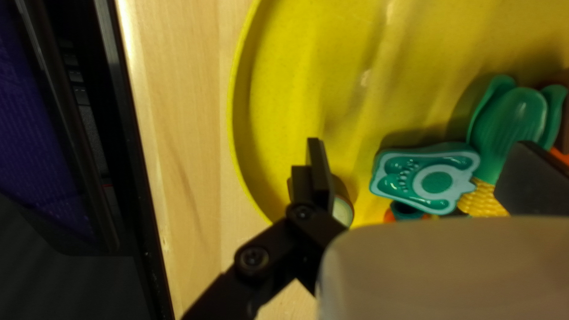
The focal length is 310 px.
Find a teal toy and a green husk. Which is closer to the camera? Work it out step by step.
Teal toy: at (436, 181), depth ≈ 18.3 cm
Green husk: at (513, 121), depth ≈ 15.9 cm
Depths: 15.9 < 18.3
Closer: green husk
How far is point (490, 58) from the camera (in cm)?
16.5
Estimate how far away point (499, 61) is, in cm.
16.7
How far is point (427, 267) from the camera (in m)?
0.067
